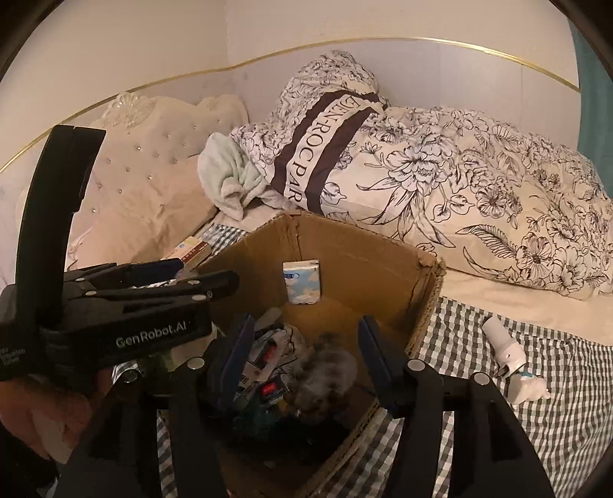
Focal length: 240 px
Q: How far from the camera would you say the spot at (102, 251) is in millimeters?
A: 401 mm.
Q: whether the spot at (358, 112) is farther from the viewer than the spot at (194, 378)
A: Yep.
Q: dist the spot at (321, 232) to the spot at (358, 112) in millimeters?
A: 342 mm.
Q: Which of the spot at (197, 209) or the spot at (122, 256) is the shorter distance from the camera?
A: The spot at (122, 256).
Q: Where along the depth axis is the spot at (321, 232), counting from the camera in millimeters?
A: 312 mm.
Q: How far does the camera sit from the spot at (129, 321) in millimeters?
A: 70 mm.
